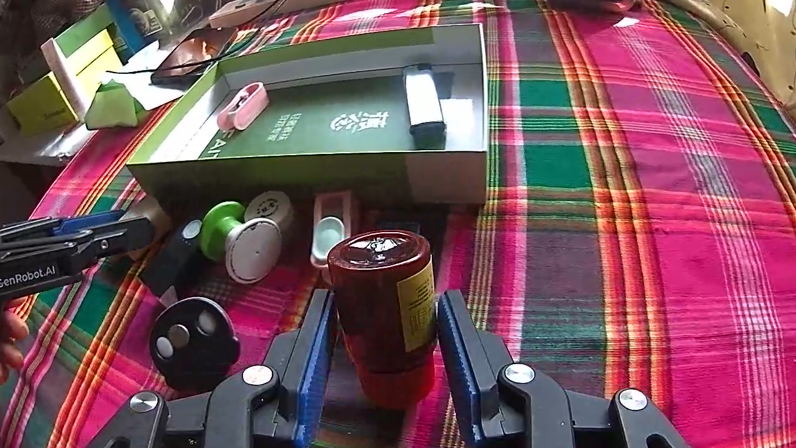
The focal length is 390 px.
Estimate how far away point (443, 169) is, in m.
0.178
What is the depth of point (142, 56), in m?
0.392
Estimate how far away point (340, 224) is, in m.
0.174
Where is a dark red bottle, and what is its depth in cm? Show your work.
Position in the image: (386, 304)
Edges: (340, 326), (434, 316)
Span in the image = √((434 - 340)² + (326 - 316)²) = 95 px
Actual span ≈ 2.8 cm
Distance from the camera = focal length · actual span / span in the image = 390 · 2.8 / 95 = 11.5 cm
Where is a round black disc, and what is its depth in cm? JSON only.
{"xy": [192, 341], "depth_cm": 14.8}
